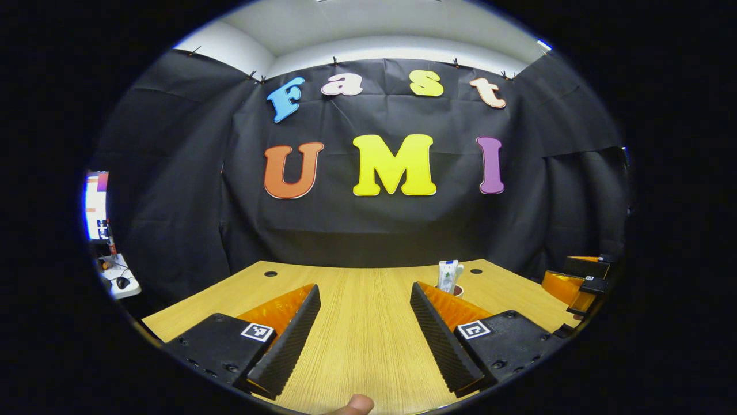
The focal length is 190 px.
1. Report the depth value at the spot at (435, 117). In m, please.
I'd estimate 0.456 m.
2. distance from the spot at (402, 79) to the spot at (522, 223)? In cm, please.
I'd say 70.4 cm.
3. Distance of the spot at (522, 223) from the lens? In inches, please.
18.8 in, roughly.
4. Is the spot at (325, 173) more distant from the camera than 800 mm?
no
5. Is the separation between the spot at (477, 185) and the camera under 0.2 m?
no
